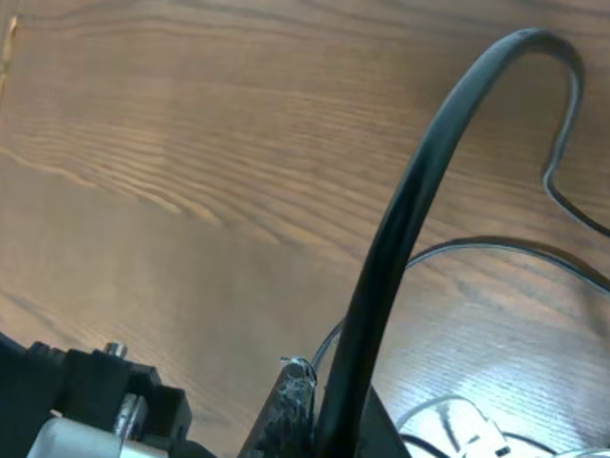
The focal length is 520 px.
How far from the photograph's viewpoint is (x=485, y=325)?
375 mm

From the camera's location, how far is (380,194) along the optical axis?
0.430 metres

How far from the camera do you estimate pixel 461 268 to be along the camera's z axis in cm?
38.8

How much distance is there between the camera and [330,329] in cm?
44.7

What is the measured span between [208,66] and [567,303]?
16.25 inches

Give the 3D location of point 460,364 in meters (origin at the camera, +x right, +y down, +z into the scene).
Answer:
(0.115, 0.100, 0.384)

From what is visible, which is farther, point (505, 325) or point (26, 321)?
point (26, 321)

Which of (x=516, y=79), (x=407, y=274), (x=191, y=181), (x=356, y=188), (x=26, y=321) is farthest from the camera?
(x=26, y=321)

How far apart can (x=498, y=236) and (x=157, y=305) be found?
36.7 centimetres

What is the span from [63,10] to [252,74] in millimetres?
382

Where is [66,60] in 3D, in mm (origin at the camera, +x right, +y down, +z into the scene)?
(-325, -231, 708)

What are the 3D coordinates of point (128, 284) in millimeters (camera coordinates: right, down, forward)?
(-202, 63, 601)

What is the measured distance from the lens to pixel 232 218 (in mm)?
519

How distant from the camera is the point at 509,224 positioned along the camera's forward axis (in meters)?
0.371

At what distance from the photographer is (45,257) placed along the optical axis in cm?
70.1

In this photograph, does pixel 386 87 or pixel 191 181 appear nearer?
pixel 386 87

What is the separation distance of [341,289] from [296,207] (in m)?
0.087

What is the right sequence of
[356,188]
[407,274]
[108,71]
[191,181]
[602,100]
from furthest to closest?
[108,71] > [191,181] > [356,188] > [407,274] > [602,100]

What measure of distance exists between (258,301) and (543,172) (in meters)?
0.272

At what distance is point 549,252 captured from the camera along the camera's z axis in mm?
355

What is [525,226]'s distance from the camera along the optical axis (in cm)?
36.4

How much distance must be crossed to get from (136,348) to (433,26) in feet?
1.476

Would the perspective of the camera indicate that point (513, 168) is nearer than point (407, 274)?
Yes
